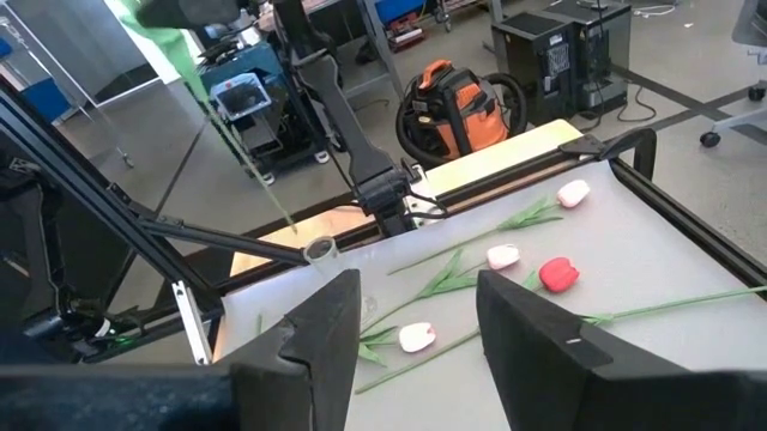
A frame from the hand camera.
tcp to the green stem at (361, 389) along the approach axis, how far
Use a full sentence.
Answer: Along where the gripper points, the separation between its tips and the green stem at (361, 389) is 29.3 cm.
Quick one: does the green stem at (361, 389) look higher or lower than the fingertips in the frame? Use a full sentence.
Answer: In the frame, the green stem at (361, 389) appears lower than the fingertips.
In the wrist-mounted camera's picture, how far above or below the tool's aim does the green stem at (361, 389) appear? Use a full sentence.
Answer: In the end effector frame, the vertical misalignment between the approach axis and the green stem at (361, 389) is 32.7 cm down.
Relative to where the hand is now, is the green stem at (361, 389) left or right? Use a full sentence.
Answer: The lateral correction needed for the green stem at (361, 389) is to the left.
